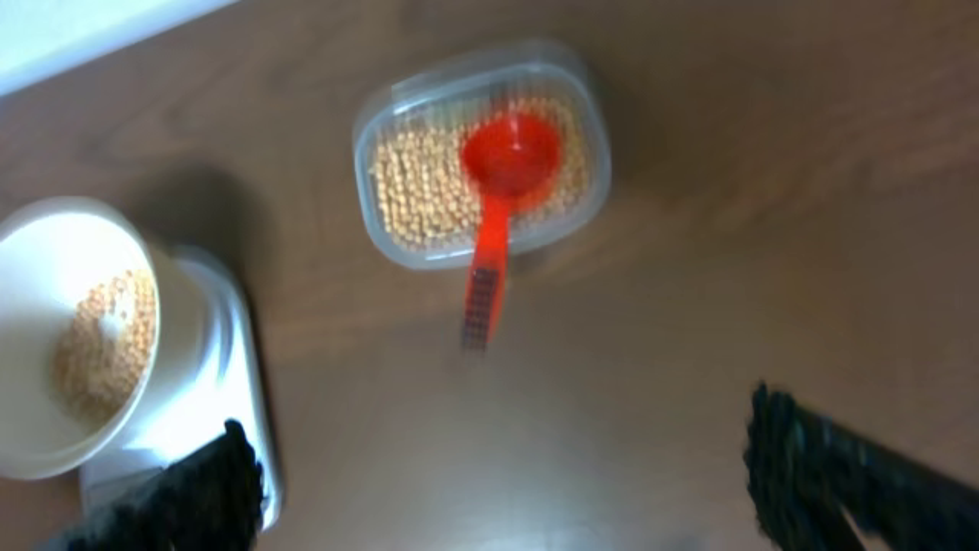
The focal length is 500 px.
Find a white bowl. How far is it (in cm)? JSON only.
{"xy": [72, 245], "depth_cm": 35.3}
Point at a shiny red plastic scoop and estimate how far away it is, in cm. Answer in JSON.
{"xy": [511, 150], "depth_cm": 33.7}
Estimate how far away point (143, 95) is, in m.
0.469
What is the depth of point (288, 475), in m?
0.374
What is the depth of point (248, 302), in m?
0.407
